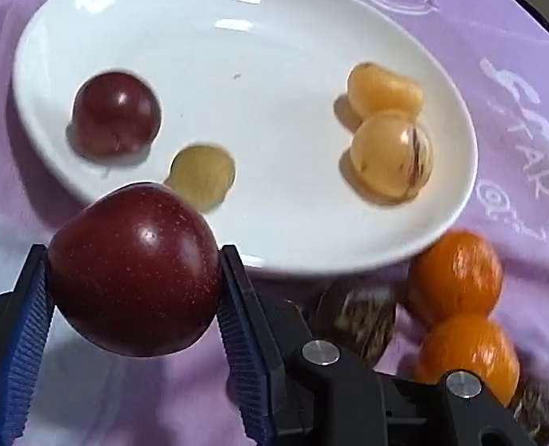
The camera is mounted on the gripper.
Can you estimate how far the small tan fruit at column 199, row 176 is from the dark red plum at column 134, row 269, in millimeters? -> It's about 114 millimeters.
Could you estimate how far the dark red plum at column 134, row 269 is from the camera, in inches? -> Maybe 3.7 inches.
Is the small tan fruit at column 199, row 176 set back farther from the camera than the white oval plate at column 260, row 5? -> No.
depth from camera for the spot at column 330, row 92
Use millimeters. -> Close to 300 millimeters.
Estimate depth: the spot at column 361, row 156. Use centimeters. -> 24.5 centimeters, roughly.
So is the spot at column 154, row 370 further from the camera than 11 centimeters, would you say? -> Yes.
